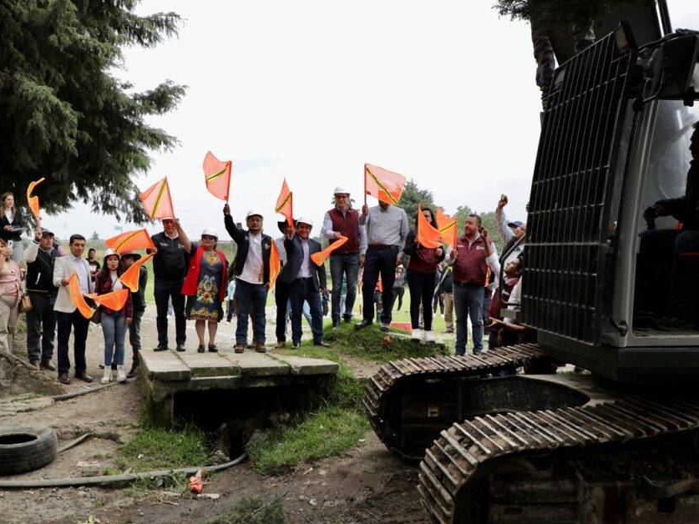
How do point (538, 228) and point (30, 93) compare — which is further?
point (30, 93)

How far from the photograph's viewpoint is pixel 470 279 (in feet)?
31.9

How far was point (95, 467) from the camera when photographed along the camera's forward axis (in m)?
6.27

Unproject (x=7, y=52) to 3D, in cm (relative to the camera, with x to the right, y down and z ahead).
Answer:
(-667, -409, 1288)

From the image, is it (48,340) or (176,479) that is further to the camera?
(48,340)

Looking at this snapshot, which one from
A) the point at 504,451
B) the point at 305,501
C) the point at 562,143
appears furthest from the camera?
the point at 305,501

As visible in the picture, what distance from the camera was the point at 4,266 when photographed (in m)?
9.22

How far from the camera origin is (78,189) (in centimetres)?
1561

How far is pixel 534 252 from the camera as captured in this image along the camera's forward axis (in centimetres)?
494

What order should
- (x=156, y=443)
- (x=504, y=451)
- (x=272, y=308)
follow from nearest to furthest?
1. (x=504, y=451)
2. (x=156, y=443)
3. (x=272, y=308)

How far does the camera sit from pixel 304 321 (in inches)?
679

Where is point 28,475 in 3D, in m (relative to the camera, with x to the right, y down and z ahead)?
(-2.96, 1.97, 6.05)

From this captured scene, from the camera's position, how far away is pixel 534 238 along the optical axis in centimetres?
495

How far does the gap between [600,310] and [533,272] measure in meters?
0.97

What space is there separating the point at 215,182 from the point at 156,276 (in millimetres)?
1544

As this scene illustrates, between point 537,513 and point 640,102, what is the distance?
7.95 feet

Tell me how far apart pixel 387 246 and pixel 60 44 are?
809 centimetres

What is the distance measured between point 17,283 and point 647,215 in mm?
8249

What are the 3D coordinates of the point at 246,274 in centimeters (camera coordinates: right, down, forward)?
(-141, 18, 918)

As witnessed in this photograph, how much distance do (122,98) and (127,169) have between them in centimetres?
166

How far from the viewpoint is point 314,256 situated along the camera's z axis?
9833 millimetres

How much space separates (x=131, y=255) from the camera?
955 centimetres
